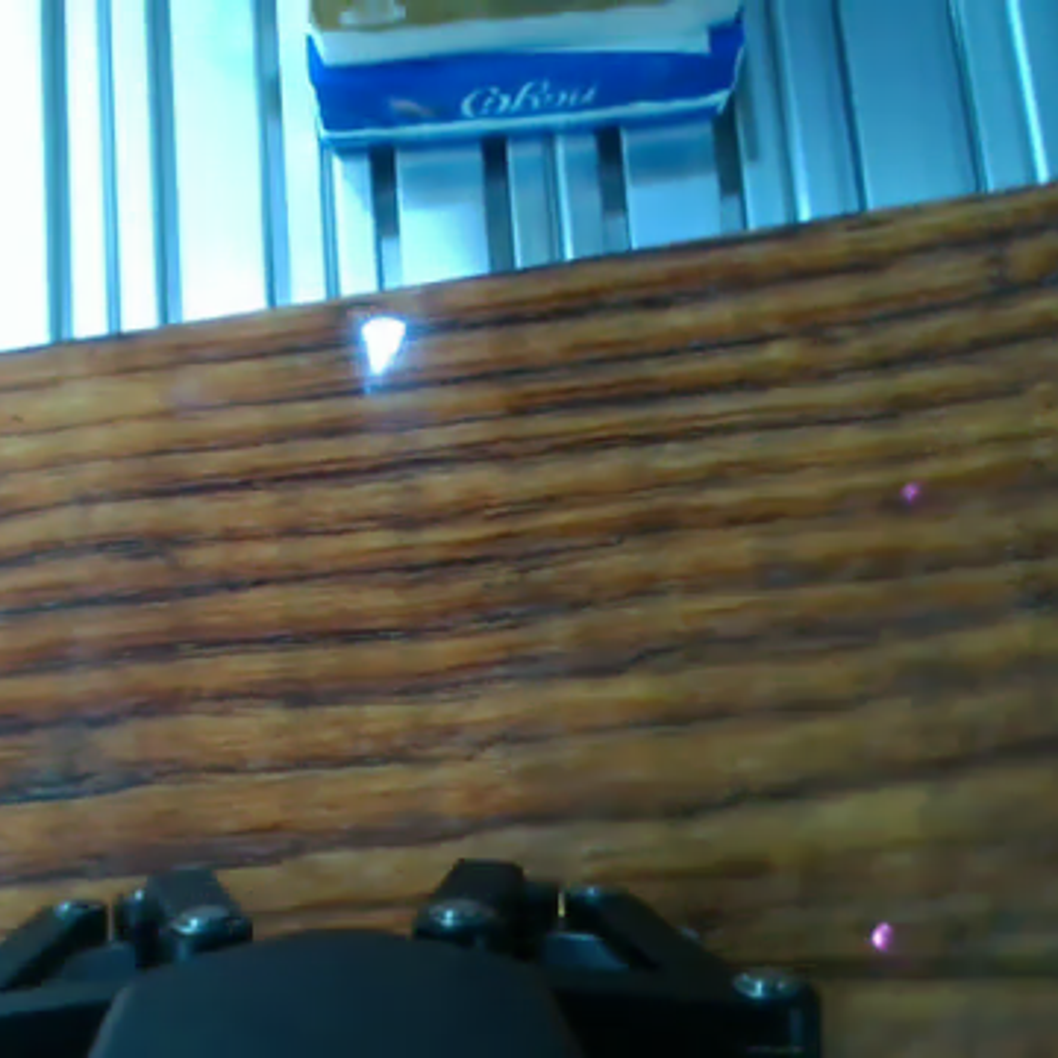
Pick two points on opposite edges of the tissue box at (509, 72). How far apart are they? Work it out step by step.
True span ≈ 13.9 cm
Edge pixels: (310, 72), (736, 72)
Span in the image = 736 - 310 = 426 px
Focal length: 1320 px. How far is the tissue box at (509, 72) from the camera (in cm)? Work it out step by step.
Distance from the camera = focal length × true span / span in the image = 1320 × 13.9 / 426 = 43.1 cm
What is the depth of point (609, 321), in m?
0.45
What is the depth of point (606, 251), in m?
0.46
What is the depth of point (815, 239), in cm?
45.0
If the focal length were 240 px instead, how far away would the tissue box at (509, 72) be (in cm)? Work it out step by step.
Distance from the camera = focal length × true span / span in the image = 240 × 13.9 / 426 = 7.8 cm
